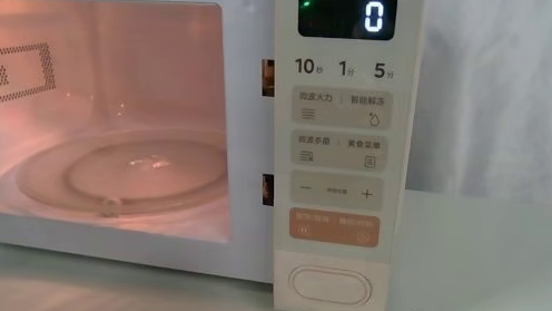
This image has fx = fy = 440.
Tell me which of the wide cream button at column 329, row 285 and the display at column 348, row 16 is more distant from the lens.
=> the wide cream button
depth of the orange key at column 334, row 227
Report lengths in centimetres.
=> 28.6cm
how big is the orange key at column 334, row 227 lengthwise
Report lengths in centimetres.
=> 5.9cm
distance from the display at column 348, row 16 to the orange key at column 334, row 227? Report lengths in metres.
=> 0.129m
